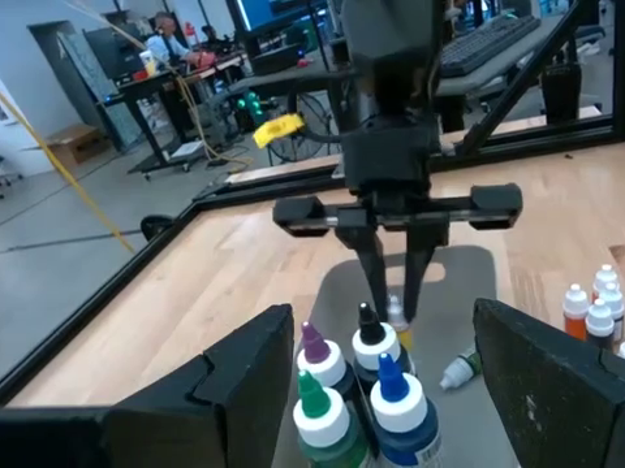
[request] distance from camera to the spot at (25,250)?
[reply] I'd estimate 380.6 cm.
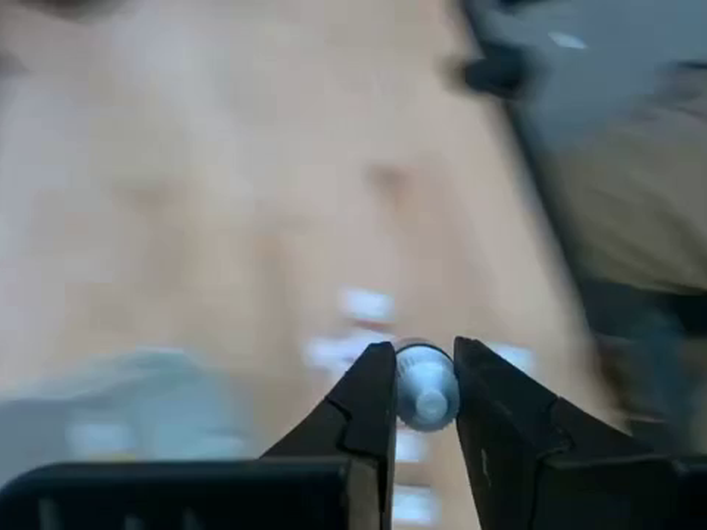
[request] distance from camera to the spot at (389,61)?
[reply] I'd estimate 33.5 cm.
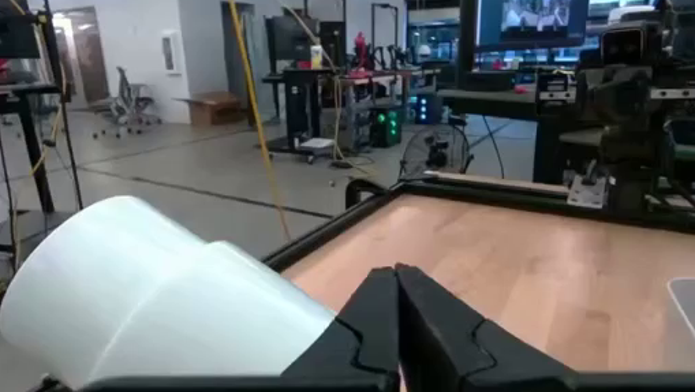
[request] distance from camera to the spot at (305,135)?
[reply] I'd estimate 520.6 cm.
